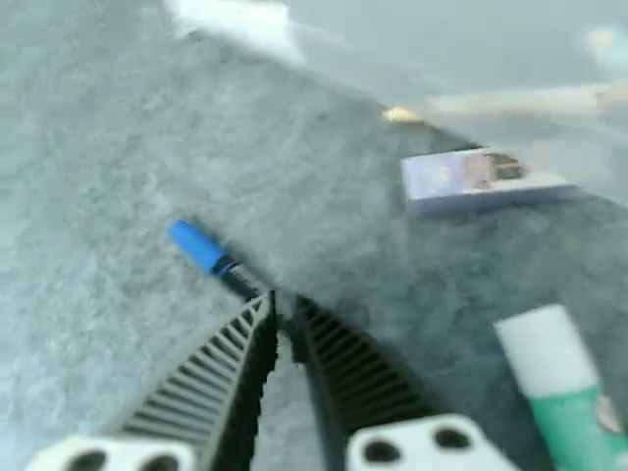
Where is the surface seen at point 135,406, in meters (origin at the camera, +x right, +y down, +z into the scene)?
(-0.034, 0.032, 0.086)

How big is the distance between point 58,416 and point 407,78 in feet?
0.549

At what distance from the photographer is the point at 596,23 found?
5.63 inches

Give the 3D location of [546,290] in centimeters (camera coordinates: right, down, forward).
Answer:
(6.9, 1.6, 13.2)

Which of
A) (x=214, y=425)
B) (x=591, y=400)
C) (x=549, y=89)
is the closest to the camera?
(x=214, y=425)

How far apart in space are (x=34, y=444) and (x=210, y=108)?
0.133 metres

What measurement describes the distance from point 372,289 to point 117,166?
105 millimetres

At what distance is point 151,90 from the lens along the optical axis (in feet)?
0.560

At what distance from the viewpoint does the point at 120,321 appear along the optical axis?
0.156 m

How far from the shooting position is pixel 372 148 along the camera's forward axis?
0.493ft

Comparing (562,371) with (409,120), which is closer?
(562,371)

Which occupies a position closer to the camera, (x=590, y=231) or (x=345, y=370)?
(x=345, y=370)

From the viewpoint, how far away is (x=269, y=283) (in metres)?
0.149

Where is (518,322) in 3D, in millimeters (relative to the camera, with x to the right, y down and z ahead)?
(58, 24, 125)

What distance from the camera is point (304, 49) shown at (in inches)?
6.36

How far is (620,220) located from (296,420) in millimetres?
115

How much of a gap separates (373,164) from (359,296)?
0.045m

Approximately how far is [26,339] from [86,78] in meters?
0.103

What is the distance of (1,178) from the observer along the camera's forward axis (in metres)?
0.176

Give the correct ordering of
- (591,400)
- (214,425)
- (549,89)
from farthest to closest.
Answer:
1. (549,89)
2. (591,400)
3. (214,425)

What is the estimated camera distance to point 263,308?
0.398 feet

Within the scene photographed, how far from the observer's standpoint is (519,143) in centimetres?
13.6
